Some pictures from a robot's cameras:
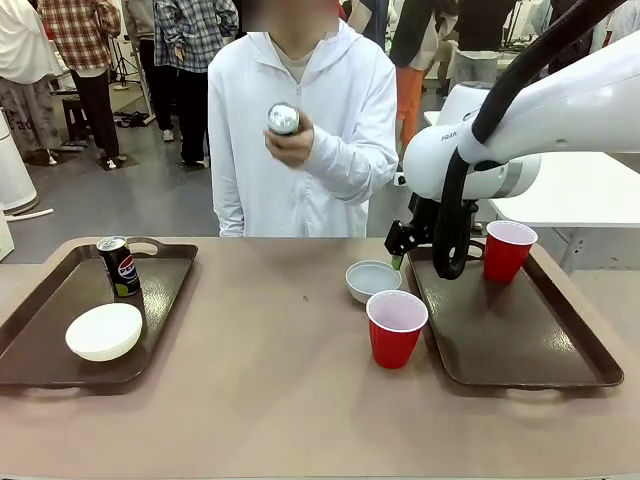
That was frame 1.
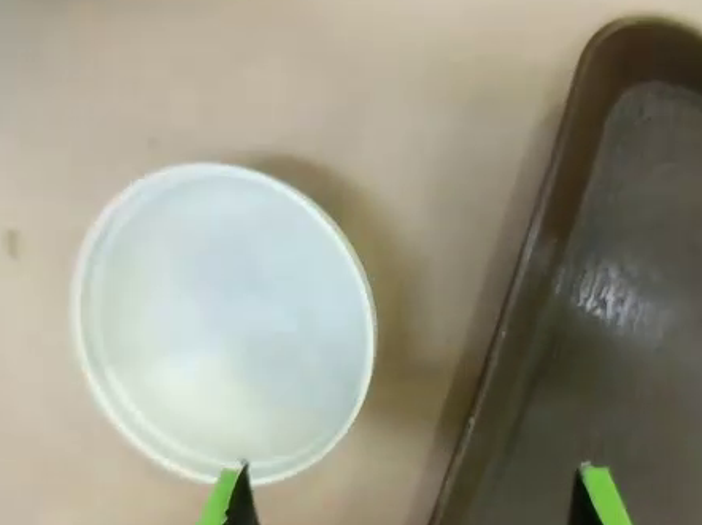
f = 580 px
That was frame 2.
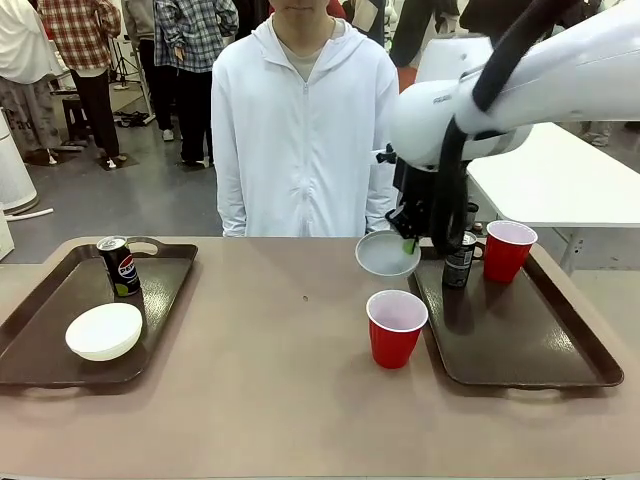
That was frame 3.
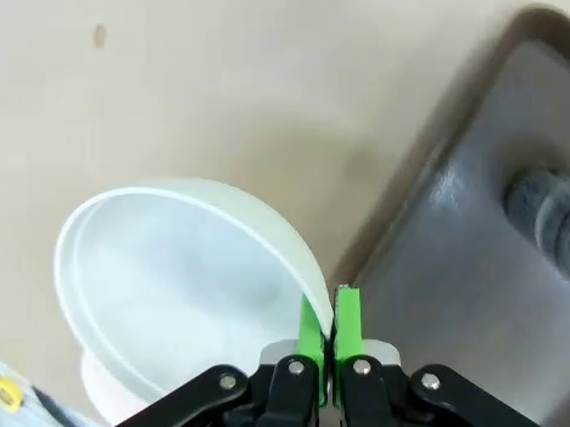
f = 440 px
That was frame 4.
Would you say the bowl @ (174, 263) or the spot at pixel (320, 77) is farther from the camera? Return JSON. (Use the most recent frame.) {"answer": "spot at pixel (320, 77)"}
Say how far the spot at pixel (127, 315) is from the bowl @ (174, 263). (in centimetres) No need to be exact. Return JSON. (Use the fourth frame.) {"answer_cm": 3}
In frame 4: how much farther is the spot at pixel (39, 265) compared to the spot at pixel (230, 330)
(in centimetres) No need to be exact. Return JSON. {"answer_cm": 16}
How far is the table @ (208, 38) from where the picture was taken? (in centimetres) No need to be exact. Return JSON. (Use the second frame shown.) {"answer_cm": 22}
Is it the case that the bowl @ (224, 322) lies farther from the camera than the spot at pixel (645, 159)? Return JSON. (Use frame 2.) {"answer": true}
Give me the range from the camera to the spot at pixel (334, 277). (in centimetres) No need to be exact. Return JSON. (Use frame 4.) {"answer_cm": 31}
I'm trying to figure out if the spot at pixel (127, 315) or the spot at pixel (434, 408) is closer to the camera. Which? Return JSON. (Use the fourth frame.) {"answer": "spot at pixel (434, 408)"}
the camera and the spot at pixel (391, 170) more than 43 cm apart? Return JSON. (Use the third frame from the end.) {"answer": false}
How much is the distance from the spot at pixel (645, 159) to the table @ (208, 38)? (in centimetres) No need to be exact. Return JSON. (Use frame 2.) {"answer_cm": 18}
